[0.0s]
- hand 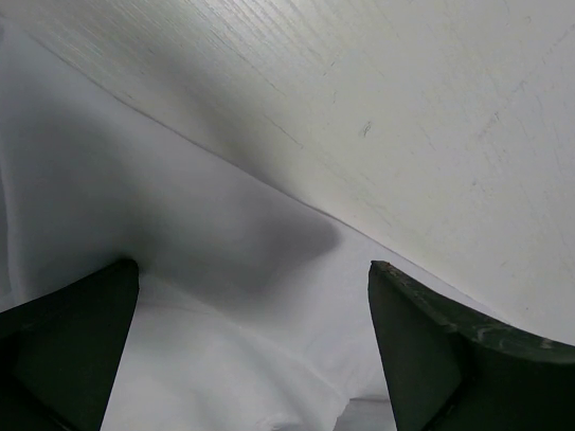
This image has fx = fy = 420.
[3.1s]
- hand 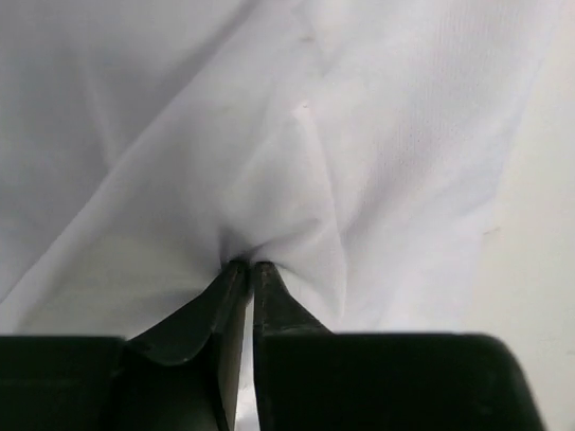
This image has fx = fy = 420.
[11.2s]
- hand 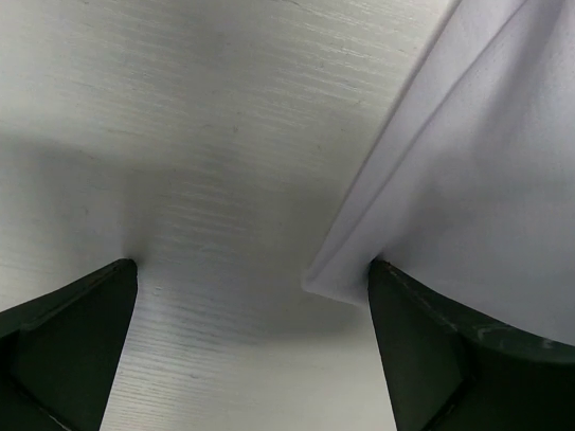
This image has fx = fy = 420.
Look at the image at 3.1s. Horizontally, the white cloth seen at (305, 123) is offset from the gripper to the right.
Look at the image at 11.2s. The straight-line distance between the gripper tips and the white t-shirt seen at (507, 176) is 90 mm.
